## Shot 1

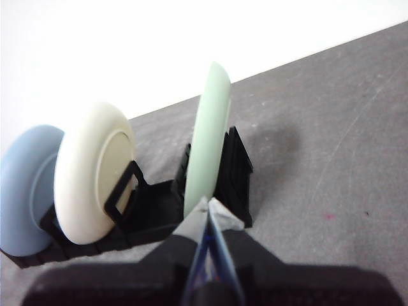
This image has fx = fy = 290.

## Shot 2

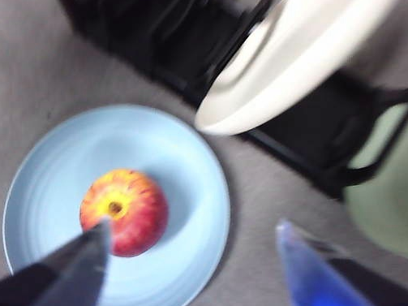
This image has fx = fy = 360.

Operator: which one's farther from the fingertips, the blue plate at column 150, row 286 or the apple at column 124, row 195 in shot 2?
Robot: The blue plate
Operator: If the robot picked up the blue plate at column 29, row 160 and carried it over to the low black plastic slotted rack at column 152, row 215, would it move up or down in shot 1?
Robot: Down
